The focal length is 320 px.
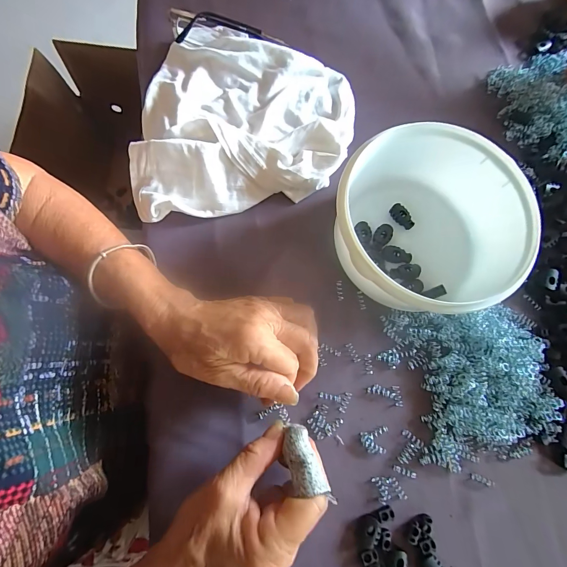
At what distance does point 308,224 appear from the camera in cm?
32.0

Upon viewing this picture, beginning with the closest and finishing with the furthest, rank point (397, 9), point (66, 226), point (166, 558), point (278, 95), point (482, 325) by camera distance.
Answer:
1. point (166, 558)
2. point (66, 226)
3. point (482, 325)
4. point (278, 95)
5. point (397, 9)

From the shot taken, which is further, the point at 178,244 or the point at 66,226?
the point at 178,244

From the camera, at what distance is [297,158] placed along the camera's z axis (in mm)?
319

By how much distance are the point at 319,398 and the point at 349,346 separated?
0.179 feet

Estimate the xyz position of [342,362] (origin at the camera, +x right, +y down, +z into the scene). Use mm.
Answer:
(54, 73, 297)

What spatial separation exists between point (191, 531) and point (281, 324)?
0.141 meters

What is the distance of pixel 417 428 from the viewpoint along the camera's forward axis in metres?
0.285

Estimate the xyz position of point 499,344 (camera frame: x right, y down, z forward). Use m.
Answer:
(0.193, 0.055, 0.288)

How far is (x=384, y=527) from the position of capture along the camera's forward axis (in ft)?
0.861

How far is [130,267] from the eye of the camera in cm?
26.0

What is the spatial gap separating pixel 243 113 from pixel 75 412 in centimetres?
30.6

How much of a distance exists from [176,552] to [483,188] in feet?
1.221

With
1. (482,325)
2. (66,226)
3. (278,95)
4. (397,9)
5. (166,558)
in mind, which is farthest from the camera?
(397,9)

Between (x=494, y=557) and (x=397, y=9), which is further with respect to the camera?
(x=397, y=9)

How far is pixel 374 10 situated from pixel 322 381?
1.452ft

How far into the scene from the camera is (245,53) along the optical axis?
12.92 inches

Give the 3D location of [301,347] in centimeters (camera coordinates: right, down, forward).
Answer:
(1.4, 4.9, 24.7)

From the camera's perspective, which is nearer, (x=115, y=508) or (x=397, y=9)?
(x=115, y=508)

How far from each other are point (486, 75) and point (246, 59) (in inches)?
11.32

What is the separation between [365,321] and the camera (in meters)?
0.307

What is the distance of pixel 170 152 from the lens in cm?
30.6

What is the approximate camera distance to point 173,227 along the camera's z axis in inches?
12.57
